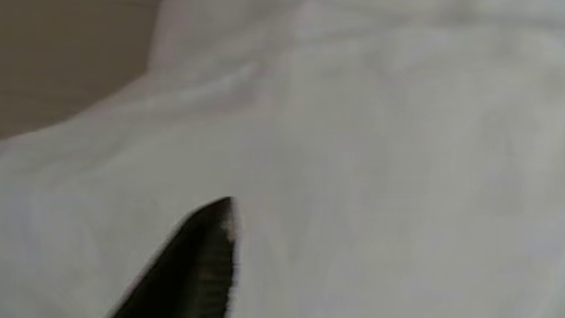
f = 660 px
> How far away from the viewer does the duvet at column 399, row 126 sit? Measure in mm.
I'd estimate 274 millimeters.
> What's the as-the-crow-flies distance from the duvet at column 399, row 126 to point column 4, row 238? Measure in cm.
About 17.3 centimeters apart.
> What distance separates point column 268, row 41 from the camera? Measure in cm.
28.4 centimeters from the camera.
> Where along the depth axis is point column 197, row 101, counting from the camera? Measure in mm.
Maybe 286 millimeters.
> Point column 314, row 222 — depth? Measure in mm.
Estimated at 262 millimeters.
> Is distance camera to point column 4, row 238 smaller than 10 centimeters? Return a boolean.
false
